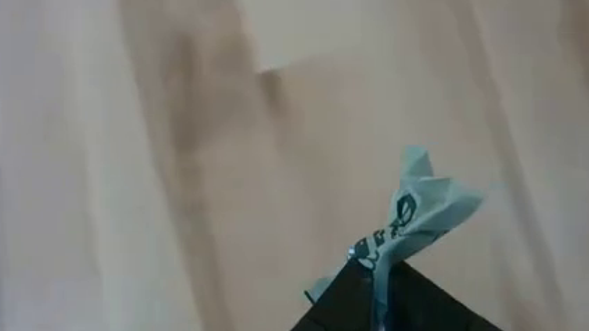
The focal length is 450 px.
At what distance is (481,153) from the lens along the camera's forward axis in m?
0.163

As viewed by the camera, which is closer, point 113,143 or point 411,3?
point 411,3

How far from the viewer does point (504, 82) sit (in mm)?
166

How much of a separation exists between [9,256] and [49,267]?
23mm

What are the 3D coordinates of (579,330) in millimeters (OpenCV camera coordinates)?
(97, 56, 141)

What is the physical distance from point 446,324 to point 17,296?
0.210 metres

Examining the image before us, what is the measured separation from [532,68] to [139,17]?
0.174 meters

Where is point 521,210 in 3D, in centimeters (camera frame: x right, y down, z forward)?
(8.2, 1.6, 15.5)

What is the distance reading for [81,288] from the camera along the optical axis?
0.202m

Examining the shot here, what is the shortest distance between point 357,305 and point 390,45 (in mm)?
132

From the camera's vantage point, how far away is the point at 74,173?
0.216m

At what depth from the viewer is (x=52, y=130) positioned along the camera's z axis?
0.737 feet

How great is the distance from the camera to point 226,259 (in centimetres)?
18.5

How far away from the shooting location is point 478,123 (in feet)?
0.545

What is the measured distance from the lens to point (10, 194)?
22.4cm

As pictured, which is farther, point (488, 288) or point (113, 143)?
point (113, 143)

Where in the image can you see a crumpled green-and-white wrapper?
(412, 225)

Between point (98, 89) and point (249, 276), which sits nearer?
point (249, 276)
